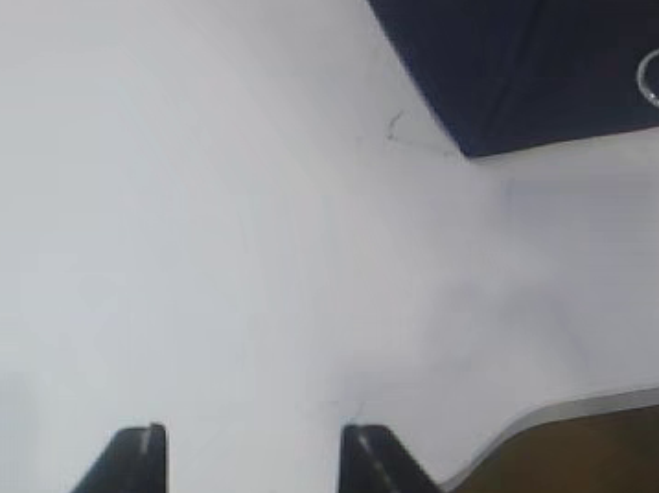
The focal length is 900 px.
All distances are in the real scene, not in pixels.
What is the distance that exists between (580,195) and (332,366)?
0.467 ft

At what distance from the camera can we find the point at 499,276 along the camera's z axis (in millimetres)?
397

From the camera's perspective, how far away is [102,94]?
454mm

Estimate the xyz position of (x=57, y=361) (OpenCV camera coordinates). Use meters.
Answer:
(-0.112, 0.048, 0.365)

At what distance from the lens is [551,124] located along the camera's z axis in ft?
1.331

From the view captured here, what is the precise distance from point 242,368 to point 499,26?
172mm

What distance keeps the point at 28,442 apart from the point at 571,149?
0.276 meters

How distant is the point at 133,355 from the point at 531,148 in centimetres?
20.3

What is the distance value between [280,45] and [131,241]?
14.4 cm

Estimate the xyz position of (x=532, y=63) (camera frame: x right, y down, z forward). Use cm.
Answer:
(8.0, -7.3, 37.2)

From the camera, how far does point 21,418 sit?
1.149 ft

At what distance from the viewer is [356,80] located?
1.522 feet

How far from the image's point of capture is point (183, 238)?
15.91 inches

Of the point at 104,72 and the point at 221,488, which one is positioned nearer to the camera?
the point at 221,488

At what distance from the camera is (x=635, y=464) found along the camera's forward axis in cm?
109.8

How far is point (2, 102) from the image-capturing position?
0.449 m

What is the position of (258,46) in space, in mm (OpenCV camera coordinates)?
(-37, -105, 477)

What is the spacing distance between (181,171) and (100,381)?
4.49 inches

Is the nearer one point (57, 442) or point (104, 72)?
point (57, 442)

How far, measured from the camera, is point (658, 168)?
433mm
